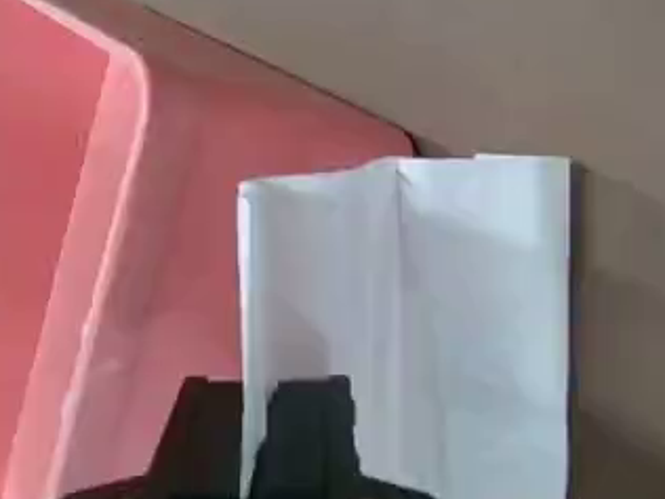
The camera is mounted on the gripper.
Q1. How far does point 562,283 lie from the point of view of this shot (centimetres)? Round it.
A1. ~21cm

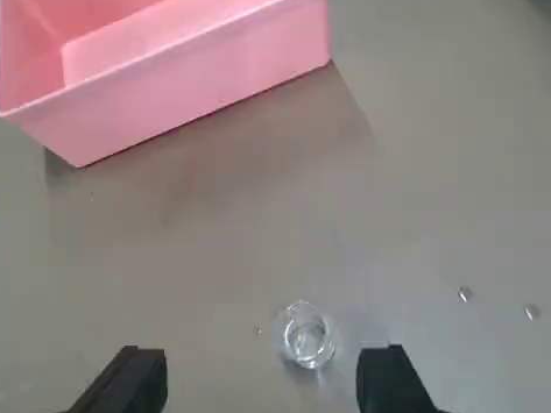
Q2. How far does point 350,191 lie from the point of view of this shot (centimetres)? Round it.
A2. ~40cm

